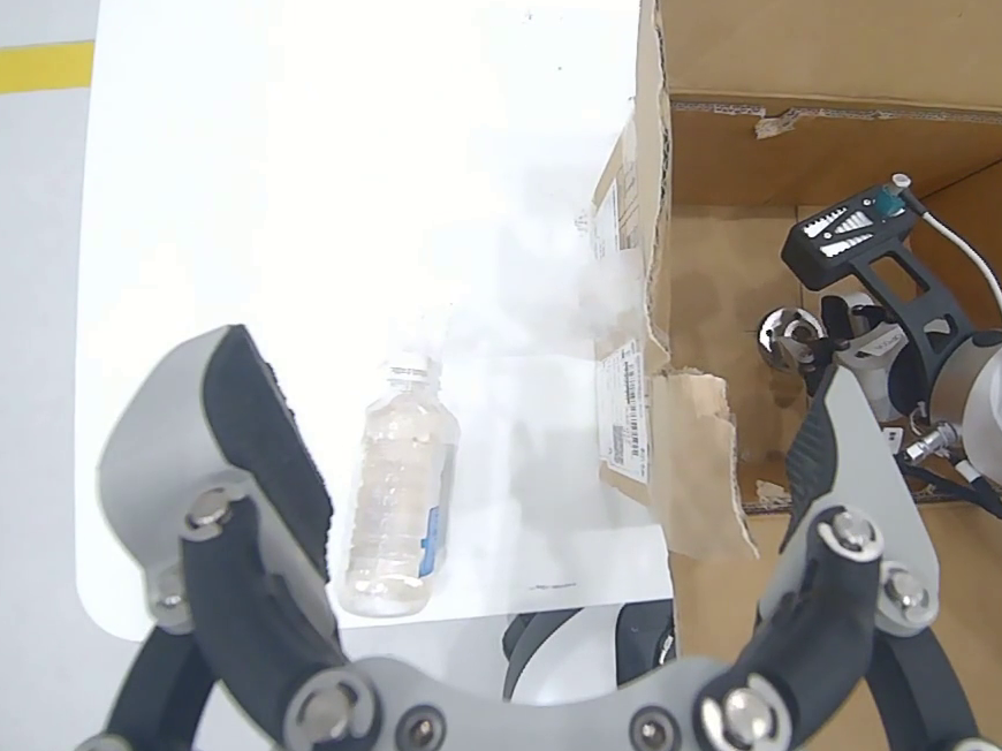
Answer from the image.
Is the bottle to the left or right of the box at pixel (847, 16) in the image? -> left
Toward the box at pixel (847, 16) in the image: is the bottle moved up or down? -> up
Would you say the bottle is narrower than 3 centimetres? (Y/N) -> N
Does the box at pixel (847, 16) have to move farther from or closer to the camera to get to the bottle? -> farther
